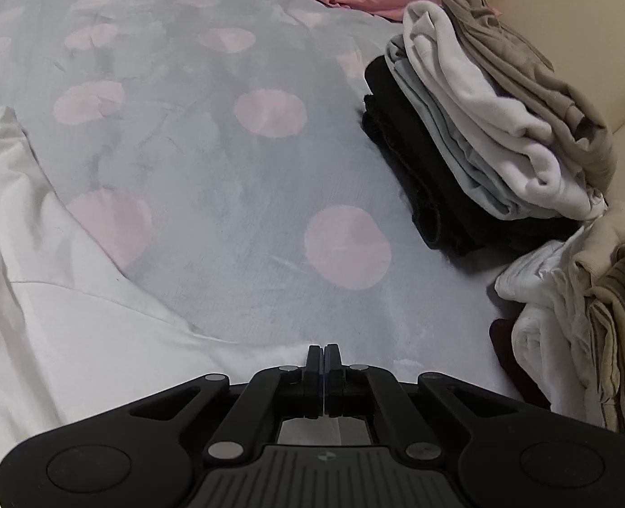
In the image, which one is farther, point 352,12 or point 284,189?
point 352,12

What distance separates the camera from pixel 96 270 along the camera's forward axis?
0.544ft

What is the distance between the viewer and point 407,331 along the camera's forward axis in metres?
0.22

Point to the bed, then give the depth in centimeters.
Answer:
[216, 183], 22.1 centimeters

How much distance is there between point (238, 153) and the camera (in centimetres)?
24.0

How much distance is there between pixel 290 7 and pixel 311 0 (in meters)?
0.07

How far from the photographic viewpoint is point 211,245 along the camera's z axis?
0.20 meters

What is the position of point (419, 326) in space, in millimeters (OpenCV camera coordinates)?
(73, 50, 221)

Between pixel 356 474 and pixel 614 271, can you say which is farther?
pixel 614 271

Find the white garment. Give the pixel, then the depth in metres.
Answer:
(53, 332), 0.141 metres

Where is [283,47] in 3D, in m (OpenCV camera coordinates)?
(-0.035, -0.238, 0.338)

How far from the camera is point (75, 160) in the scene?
191 mm

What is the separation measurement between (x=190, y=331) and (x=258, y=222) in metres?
0.08

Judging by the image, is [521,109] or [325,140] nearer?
[521,109]

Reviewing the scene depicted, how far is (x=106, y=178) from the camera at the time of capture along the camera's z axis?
0.19m

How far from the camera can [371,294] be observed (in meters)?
0.22

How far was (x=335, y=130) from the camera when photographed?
0.29 meters

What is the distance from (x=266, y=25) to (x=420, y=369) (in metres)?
0.42

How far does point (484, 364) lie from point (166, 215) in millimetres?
248
